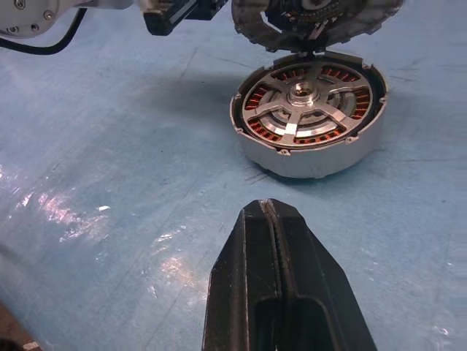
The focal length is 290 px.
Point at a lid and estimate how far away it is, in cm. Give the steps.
Position in the image: (297, 25)
Edge pixels: (235, 25), (380, 25)
Apparent size = 380 - 235 = 145 px
True size ≈ 8.5 cm
Distance from the camera = focal length * true size / apparent size = 290 * 8.5 / 145 = 17.0 cm
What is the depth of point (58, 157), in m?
0.256
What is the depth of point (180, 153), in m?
0.215
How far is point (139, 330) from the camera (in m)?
0.145
